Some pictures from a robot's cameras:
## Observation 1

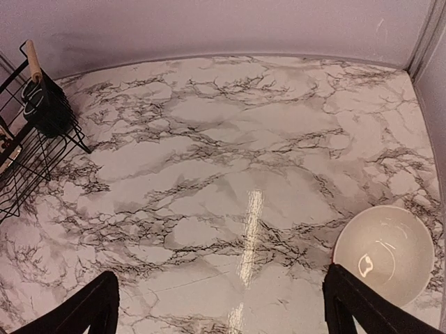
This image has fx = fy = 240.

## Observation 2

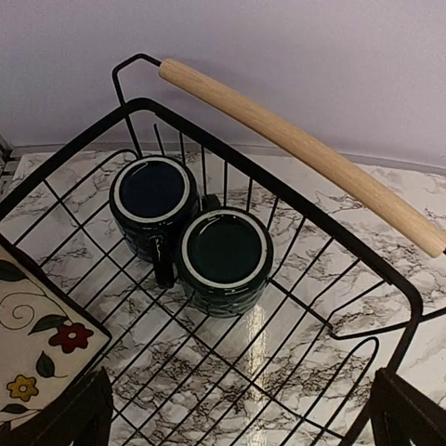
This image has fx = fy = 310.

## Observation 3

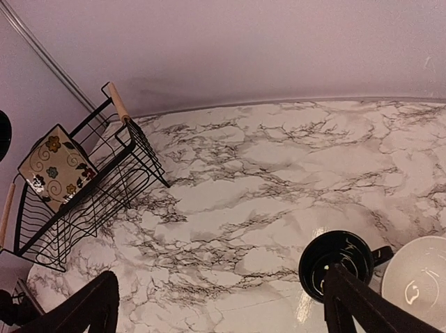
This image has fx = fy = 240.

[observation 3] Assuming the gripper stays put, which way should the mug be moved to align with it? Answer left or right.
left
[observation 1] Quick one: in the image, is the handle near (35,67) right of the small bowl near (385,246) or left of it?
left
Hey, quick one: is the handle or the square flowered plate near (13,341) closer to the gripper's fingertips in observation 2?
the handle
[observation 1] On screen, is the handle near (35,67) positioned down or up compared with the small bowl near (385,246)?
up
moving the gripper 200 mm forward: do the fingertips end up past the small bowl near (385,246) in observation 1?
yes
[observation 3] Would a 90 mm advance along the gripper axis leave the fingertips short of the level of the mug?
yes
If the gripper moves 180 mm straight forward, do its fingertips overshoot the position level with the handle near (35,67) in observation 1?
no
